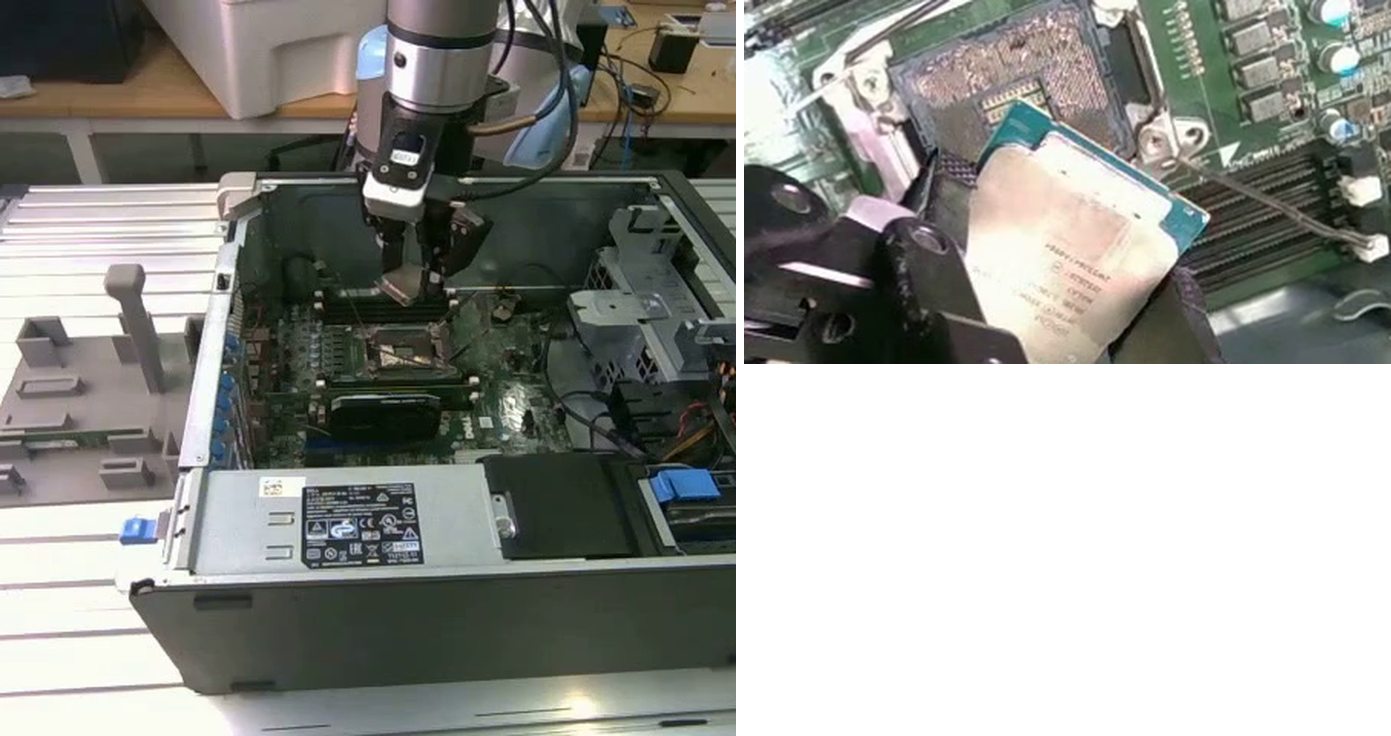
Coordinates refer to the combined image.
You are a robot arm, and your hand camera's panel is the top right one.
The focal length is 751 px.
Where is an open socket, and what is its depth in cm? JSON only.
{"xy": [1011, 75], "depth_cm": 21.6}
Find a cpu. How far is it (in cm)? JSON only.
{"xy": [1077, 267], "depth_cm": 15.1}
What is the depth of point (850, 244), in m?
0.12
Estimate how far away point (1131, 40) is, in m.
0.21
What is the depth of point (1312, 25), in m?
0.21
